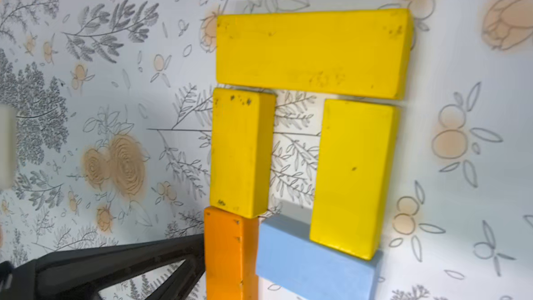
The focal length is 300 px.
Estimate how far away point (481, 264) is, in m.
0.123
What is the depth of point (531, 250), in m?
0.115
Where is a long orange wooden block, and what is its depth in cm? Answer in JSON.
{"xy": [231, 286], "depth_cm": 17.1}
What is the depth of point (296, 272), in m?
0.148
